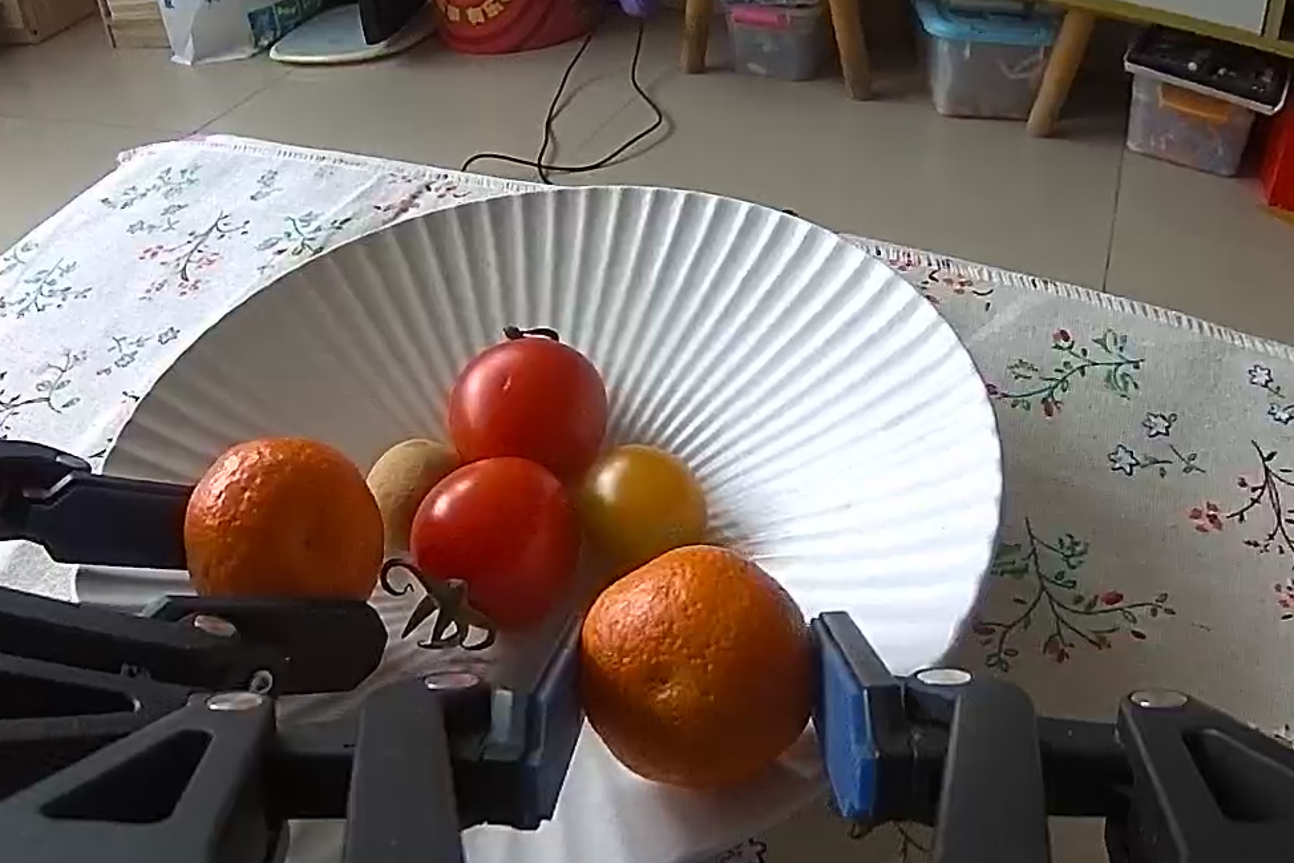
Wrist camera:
The horizontal direction the orange @ (699, 658) must move in the image to reach the red tomato @ (492, 527) is left.
In this photo, the way the white ribbed plate @ (757, 347) must go, left or right, to reach the red tomato @ (492, 527) is left.
Looking at the image, the white ribbed plate @ (757, 347) is positioned relative to the red tomato @ (492, 527) in this vertical direction: up.
versus the white ribbed plate @ (757, 347), the orange @ (699, 658) in camera depth: closer
Judged by distance to the camera, the red tomato @ (492, 527) versus the orange @ (699, 658) is farther.
Vertical direction in the photo, the white ribbed plate @ (757, 347) to the orange @ (699, 658): down.
